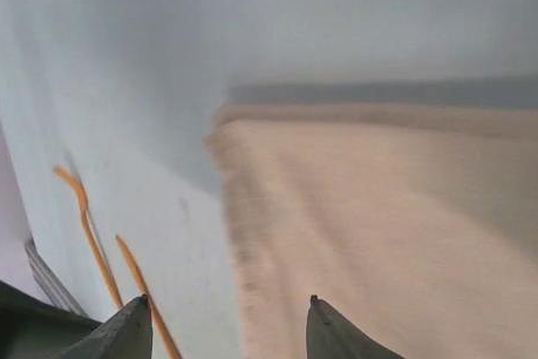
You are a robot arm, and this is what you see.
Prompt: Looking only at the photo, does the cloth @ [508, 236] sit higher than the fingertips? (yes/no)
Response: Yes

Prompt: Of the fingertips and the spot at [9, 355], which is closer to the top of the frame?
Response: The fingertips

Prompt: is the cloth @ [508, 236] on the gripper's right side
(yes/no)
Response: Yes

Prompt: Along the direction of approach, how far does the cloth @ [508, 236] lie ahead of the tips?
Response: About 1.5 cm

